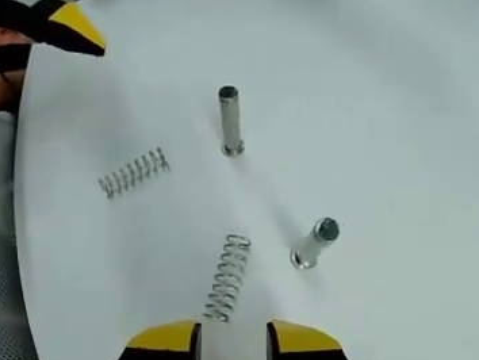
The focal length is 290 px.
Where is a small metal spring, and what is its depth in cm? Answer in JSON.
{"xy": [148, 164], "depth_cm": 20.7}
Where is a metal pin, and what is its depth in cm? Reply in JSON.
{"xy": [229, 96], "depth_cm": 15.6}
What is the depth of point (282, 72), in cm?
24.0
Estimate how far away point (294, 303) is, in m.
0.158
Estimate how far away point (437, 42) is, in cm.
26.9
